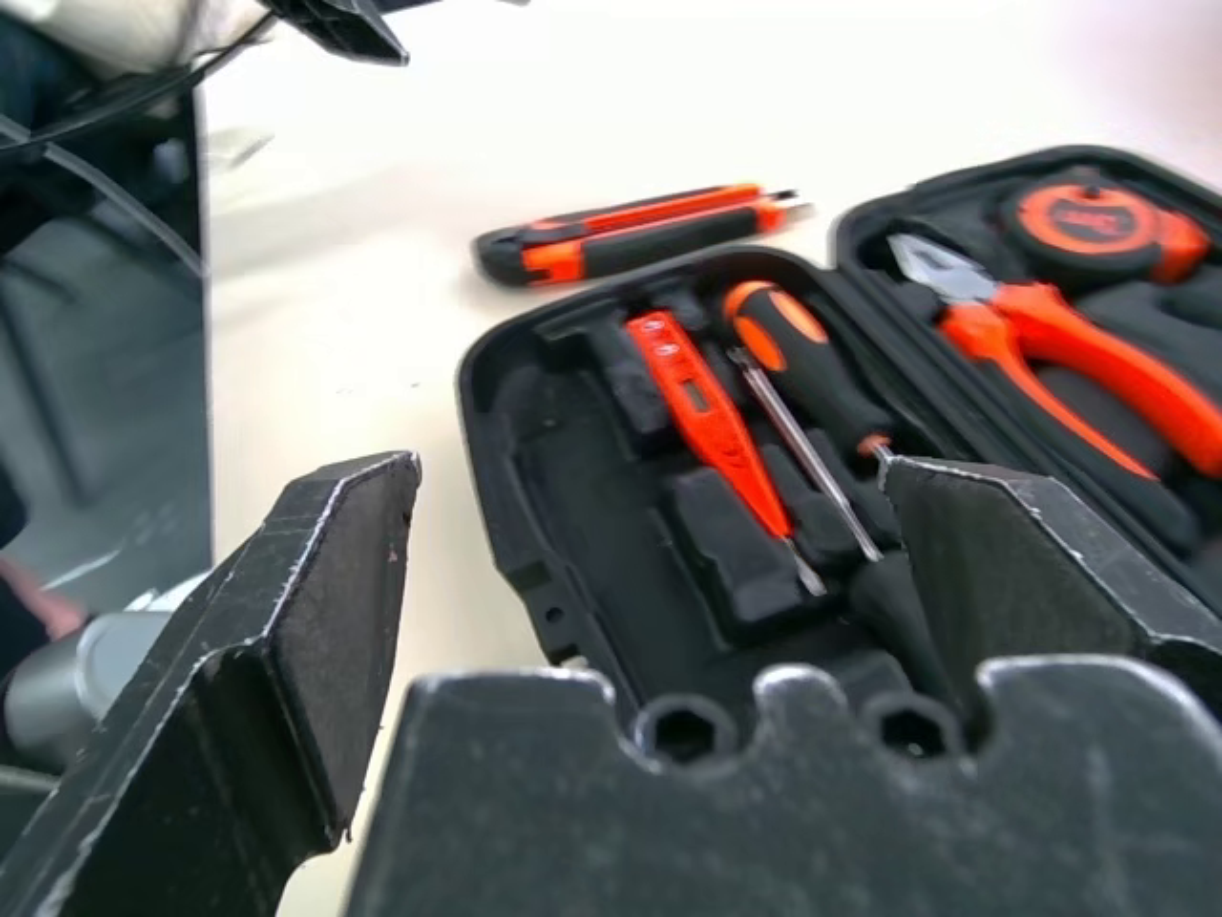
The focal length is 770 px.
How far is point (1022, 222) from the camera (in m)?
0.28
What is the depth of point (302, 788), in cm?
6.4
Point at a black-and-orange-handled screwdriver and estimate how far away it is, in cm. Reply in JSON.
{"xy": [592, 243], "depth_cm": 33.0}
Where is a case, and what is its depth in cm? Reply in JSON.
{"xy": [646, 574], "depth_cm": 22.5}
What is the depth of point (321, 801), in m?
0.07
